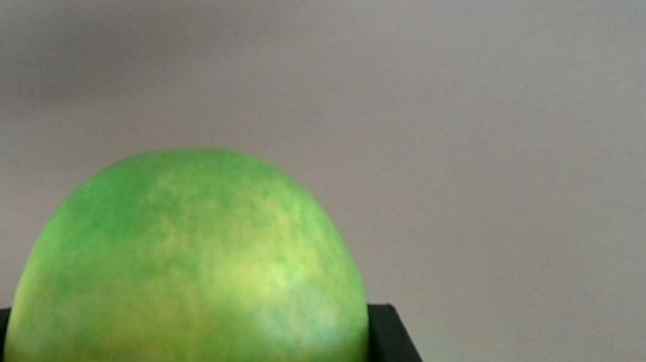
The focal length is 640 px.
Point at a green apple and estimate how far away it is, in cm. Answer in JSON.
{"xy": [187, 344], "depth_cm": 11.2}
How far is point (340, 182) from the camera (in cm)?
49.4
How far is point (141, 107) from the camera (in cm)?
47.4
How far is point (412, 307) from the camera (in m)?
0.555
